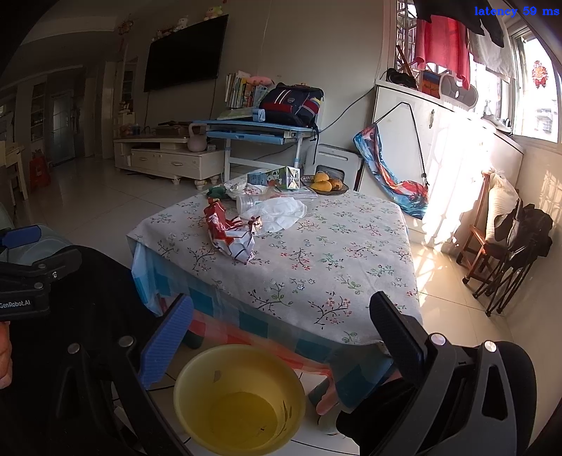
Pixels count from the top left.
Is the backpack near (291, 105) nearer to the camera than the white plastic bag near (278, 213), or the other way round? The white plastic bag.
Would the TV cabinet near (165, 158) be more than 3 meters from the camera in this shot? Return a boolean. False
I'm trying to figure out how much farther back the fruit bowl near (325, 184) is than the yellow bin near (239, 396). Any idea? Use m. About 0.152 meters.
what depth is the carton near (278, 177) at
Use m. About 0.411 meters.
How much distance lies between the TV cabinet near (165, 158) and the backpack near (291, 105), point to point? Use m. About 1.239 meters.
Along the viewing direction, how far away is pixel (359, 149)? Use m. About 1.162 meters.
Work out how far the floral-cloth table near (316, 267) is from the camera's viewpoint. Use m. About 0.306 meters.
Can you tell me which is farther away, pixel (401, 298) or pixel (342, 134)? Pixel (342, 134).
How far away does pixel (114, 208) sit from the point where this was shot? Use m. About 1.289 meters.
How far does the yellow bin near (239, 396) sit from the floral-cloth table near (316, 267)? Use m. About 0.422 meters.
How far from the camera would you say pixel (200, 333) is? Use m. About 0.432 meters.
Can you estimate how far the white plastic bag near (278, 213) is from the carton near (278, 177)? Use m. About 0.072 meters.
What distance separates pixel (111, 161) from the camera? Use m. About 2.529 meters.
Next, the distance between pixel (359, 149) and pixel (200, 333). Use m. About 1.229 meters.
